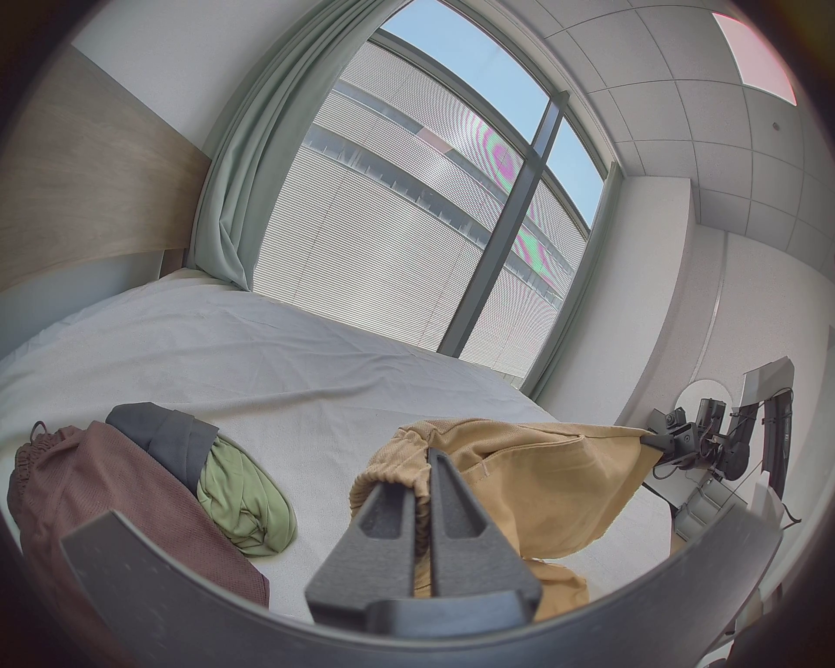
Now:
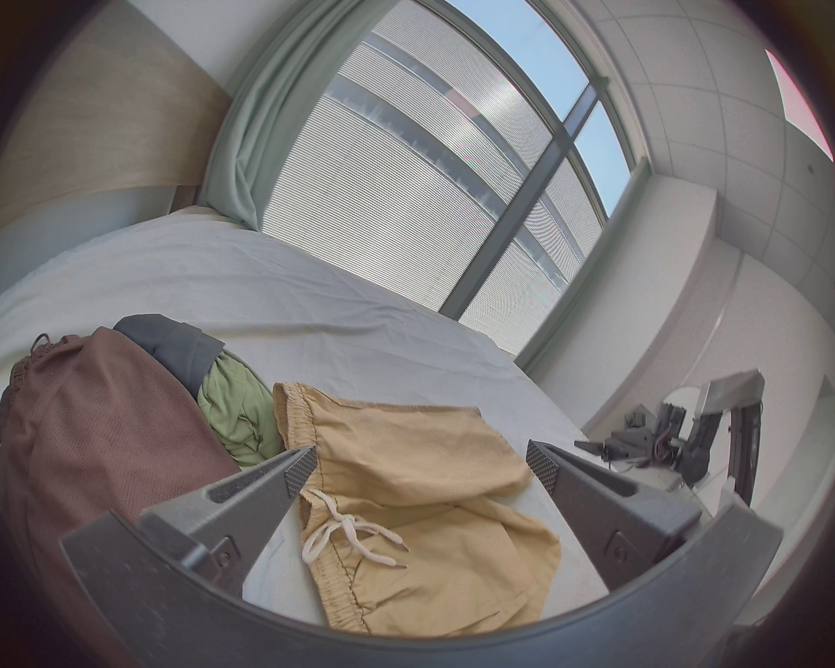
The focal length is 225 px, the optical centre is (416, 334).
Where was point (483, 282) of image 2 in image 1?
[479, 312]
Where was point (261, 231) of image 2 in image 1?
[251, 291]
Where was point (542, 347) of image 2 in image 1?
[547, 367]
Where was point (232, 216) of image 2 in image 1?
[221, 278]
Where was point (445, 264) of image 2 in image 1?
[438, 300]
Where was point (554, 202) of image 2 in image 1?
[536, 223]
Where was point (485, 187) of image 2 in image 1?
[466, 217]
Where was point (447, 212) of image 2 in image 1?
[433, 248]
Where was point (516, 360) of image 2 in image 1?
[523, 384]
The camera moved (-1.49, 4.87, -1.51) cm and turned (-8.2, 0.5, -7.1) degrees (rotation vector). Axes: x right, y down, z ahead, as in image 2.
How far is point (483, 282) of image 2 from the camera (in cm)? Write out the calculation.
Match in image 1: (479, 312)
Lens distortion: small
With the camera's turn undone = (479, 312) rotated by (8.2, -0.5, 7.1) degrees = (483, 287)
Shift in y = 287 - 282 = 5 px, too small to triangulate
Depth: about 147.1 cm
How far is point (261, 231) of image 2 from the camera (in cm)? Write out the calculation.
Match in image 1: (251, 291)
Lens distortion: too large to triangulate
Depth: about 84.7 cm
